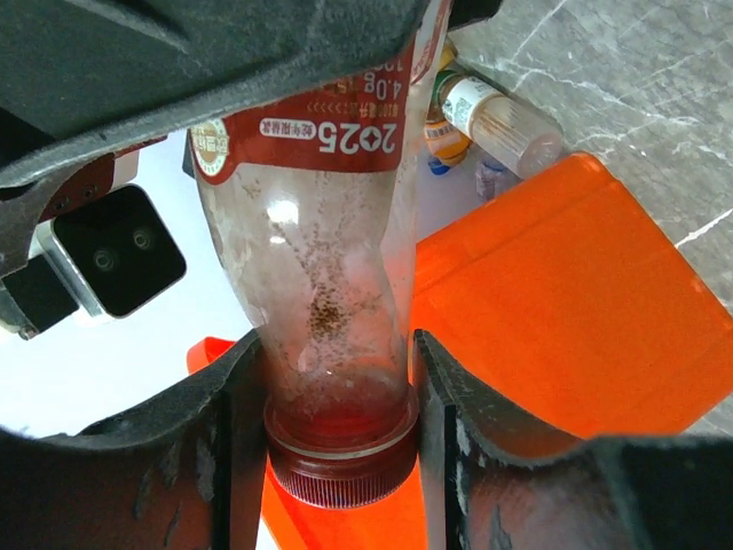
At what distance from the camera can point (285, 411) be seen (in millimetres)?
120

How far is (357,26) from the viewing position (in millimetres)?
60

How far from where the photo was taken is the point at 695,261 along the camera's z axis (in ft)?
1.258

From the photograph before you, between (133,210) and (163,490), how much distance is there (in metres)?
0.153

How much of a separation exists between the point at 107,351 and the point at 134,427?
77.3 cm

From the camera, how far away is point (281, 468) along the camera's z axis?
121 mm

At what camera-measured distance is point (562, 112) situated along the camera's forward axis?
0.429 metres

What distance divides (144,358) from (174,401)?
2.400 ft

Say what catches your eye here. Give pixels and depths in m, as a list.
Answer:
- dark red cap (344, 458): 0.117 m

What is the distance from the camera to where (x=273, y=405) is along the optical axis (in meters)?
0.123

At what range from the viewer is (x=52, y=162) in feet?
0.277

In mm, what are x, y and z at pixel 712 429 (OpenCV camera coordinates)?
(359, 160, 504)

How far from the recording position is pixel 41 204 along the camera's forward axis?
109 millimetres

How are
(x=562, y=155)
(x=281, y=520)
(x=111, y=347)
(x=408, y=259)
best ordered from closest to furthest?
(x=408, y=259) < (x=281, y=520) < (x=562, y=155) < (x=111, y=347)

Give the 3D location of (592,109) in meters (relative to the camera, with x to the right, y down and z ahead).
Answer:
(0.180, -0.132, 0.391)

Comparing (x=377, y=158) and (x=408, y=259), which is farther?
(x=408, y=259)

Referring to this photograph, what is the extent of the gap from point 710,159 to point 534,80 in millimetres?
178

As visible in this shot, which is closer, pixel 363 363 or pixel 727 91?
pixel 363 363
